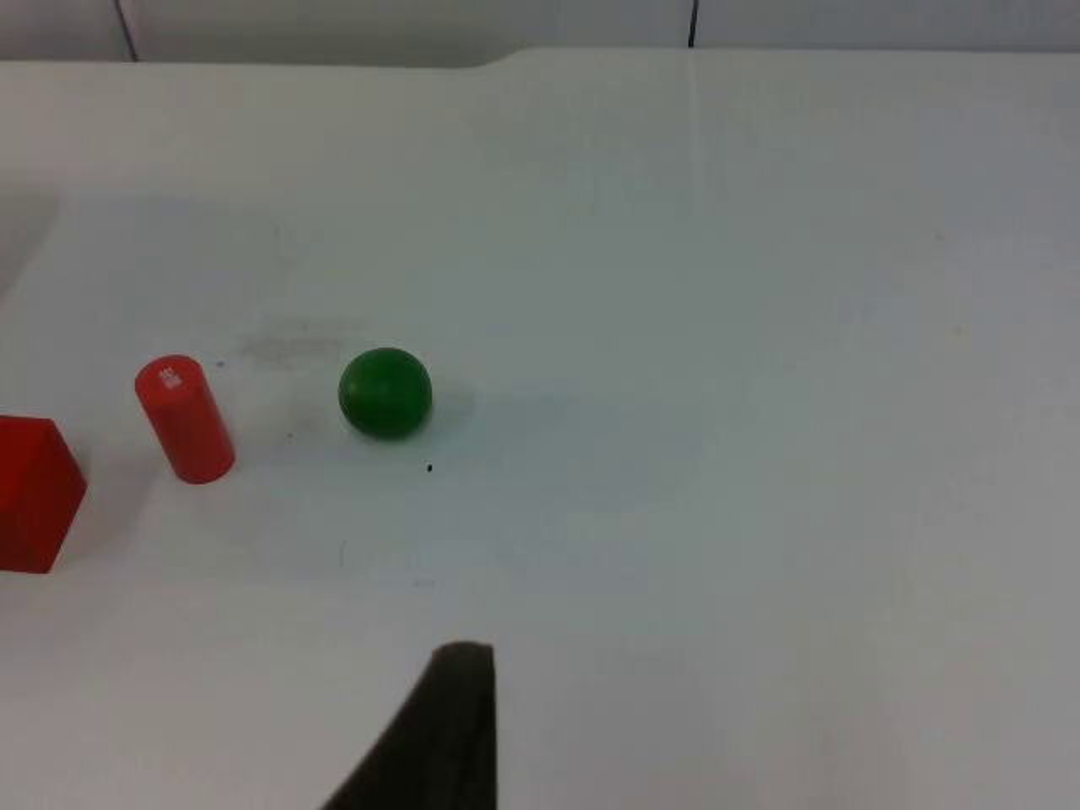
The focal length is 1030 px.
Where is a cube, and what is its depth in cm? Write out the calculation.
Location: (34, 490)
Opposite edges: (43, 419), (43, 572)
Size in the image = 572 − 419 = 153 px
Real size ≈ 6.7 cm
Depth = focal length × real size / size in the image = 1030 × 6.7 / 153 = 45.1 cm
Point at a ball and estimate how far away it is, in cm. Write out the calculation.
Location: (385, 394)
Opposite edges: (338, 394), (432, 394)
Size in the image = 432 − 338 = 94 px
Real size ≈ 4.4 cm
Depth = focal length × real size / size in the image = 1030 × 4.4 / 94 = 48.2 cm
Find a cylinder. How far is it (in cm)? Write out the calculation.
Location: (188, 421)
Opposite edges: (156, 432), (216, 406)
Size in the image = √((216 − 156)² + (432 − 406)²) = 65 px
Real size ≈ 2.7 cm
Depth = focal length × real size / size in the image = 1030 × 2.7 / 65 = 42.8 cm
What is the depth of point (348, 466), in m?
0.49
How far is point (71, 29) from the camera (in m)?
0.73
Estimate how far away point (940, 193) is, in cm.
62.8
